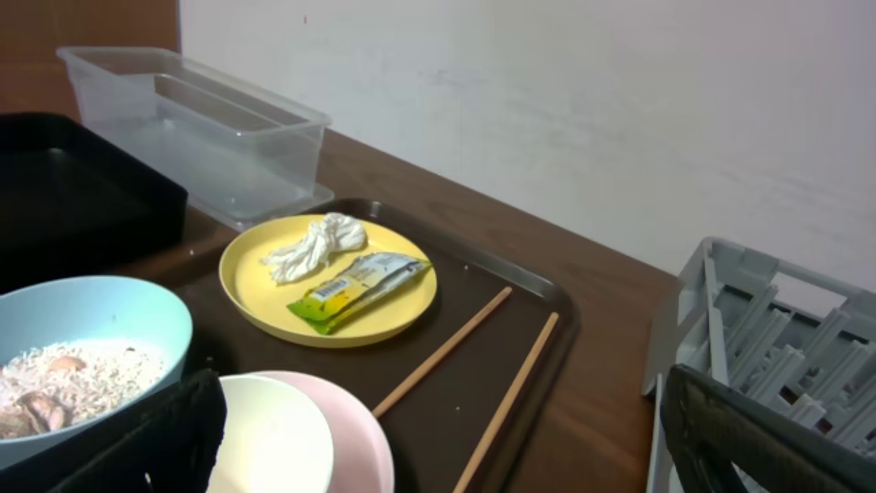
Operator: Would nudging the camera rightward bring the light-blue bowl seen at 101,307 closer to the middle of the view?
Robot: no
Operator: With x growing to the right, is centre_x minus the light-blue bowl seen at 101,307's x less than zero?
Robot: no
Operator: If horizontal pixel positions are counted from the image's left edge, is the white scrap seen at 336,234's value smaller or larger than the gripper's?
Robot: smaller
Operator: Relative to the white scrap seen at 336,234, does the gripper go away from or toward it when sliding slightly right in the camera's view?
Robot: away from
